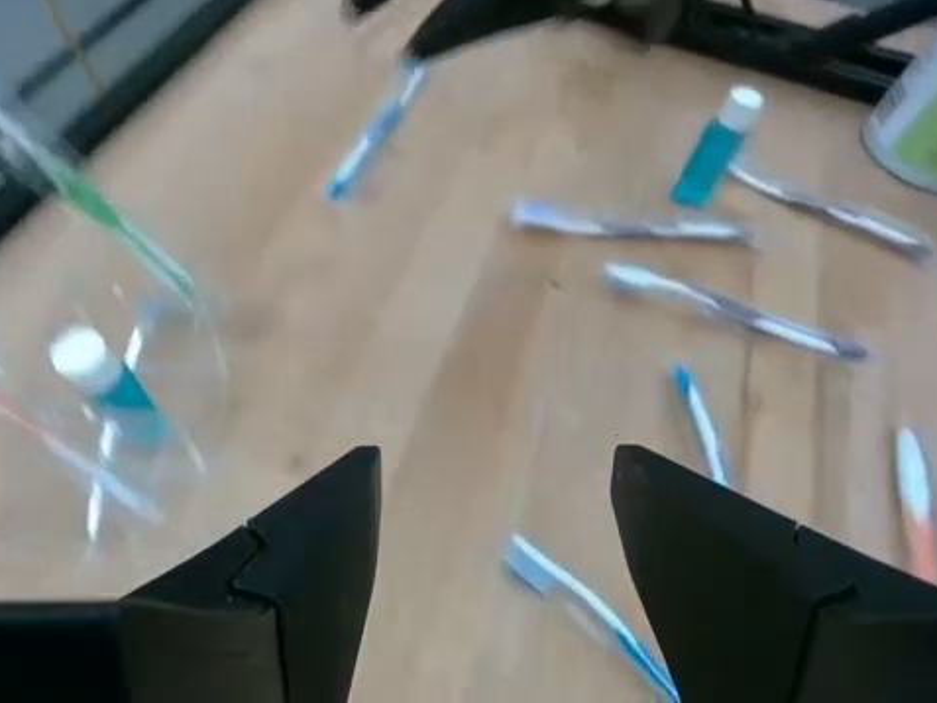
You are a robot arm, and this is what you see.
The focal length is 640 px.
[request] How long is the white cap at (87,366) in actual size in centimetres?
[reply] 3.1 cm.
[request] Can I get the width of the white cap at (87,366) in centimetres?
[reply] 2.1 cm.
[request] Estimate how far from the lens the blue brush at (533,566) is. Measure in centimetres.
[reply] 33.3 cm.
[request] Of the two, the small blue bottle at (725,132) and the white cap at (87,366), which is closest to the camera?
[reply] The white cap.
